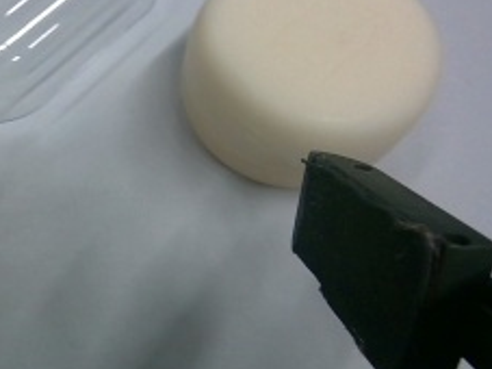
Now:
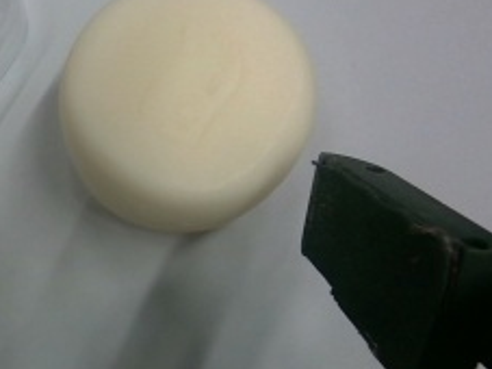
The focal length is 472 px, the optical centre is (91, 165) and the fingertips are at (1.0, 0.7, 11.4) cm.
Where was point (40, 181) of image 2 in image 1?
[151, 115]
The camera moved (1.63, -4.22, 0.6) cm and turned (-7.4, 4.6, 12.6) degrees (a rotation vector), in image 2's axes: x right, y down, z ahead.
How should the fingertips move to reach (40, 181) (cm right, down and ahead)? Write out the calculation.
Match in image 1: (151, 115)
Lens distortion: small
Without the rotation = (151, 115) rotated by (7.4, -4.6, -12.6) degrees = (95, 45)
Shift in y = 45 - 181 = -136 px
Pixels from centre = 45 - 165 = -120 px
Depth = (focal length · move down - pixels from centre · move ahead) / shift = (472 · (-4.22) - (-120) · 0.6) / (-136) = (-1991.84 - (-72)) / (-136) = -1919.84 / (-136) = 14.1 cm
Right of the camera = (x - centre x) · depth / focal length = (40 - 91) · 14.1 / 472 = -1.5 cm
Down from the camera = (y - centre y) · depth / focal length = (181 - 165) · 14.1 / 472 = 0.5 cm
From the fingertips = (right, down, depth) - fingertips = (-1.5, 0.5, 14.1) - (1.0, 0.7, 11.4) = (-2.5, -0.2, 2.7) cm
Between the fingers? no
